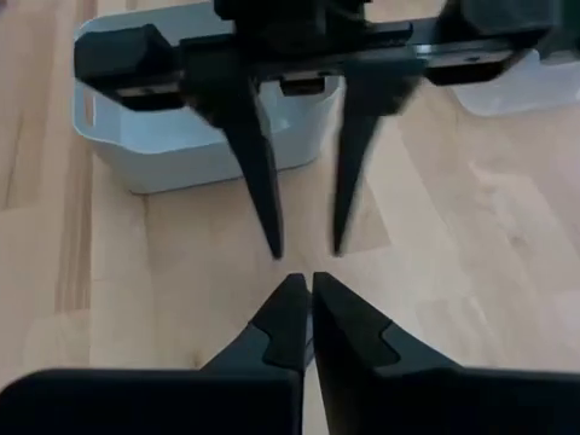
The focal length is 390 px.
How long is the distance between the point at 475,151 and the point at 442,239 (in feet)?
0.33

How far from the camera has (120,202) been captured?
323 mm

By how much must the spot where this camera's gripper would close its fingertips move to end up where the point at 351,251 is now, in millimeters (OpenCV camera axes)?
(42, 8, 199)

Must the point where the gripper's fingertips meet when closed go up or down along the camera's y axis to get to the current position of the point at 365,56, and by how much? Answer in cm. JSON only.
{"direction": "up", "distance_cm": 8.3}

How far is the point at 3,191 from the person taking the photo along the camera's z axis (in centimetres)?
32.4

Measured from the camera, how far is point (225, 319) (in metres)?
0.28

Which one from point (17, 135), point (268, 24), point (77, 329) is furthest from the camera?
point (17, 135)

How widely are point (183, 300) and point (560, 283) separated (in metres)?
0.28

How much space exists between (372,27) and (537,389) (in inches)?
5.86

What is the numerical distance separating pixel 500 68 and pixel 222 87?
0.387ft

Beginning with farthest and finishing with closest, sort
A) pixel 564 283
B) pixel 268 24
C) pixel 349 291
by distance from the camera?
pixel 564 283 → pixel 268 24 → pixel 349 291

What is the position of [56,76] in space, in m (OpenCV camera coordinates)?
(-0.246, -0.148, 0.395)

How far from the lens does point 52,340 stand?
0.27m

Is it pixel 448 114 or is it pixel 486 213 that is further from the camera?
pixel 448 114

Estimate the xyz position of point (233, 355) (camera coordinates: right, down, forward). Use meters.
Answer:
(-0.009, 0.022, 0.061)

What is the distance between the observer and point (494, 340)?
0.913 ft

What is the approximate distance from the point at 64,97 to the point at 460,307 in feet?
1.34

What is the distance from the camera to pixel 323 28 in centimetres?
15.2

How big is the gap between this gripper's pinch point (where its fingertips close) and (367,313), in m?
0.03

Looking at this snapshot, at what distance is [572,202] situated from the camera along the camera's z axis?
1.106 feet

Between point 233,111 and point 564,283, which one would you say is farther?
point 564,283

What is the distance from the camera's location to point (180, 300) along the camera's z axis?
28.4cm

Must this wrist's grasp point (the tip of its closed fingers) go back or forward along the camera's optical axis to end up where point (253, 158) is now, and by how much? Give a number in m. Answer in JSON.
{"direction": "forward", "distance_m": 0.052}

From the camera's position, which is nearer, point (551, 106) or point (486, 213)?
point (486, 213)

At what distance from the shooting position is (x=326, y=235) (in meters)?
0.32

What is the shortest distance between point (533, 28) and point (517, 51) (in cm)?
1.6

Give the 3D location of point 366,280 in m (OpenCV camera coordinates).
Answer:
(0.057, 0.048, 0.297)
